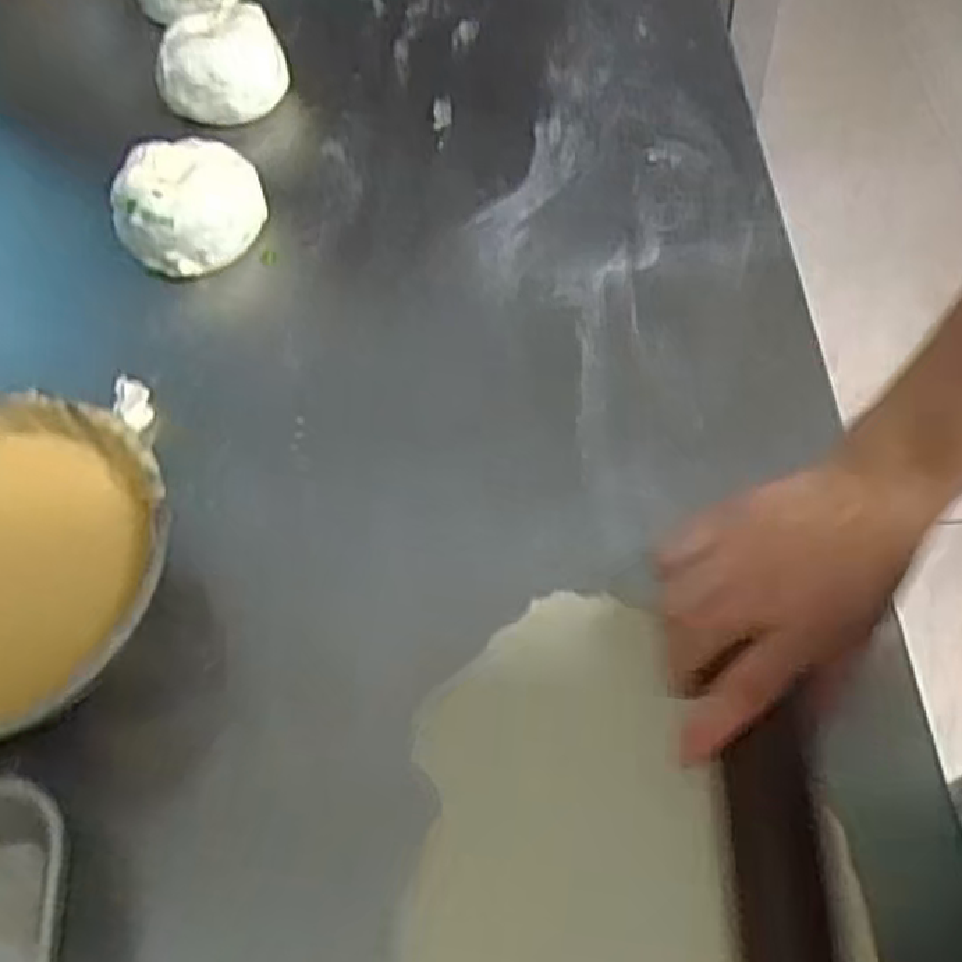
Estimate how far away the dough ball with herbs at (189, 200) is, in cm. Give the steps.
Edges: (110, 208), (268, 208)
Actual size ≈ 9.3 cm
Size in the image = 268 - 110 = 158 px
Focal length ≈ 1060 px
Depth = focal length × actual size / size in the image = 1060 × 9.3 / 158 = 62.4 cm
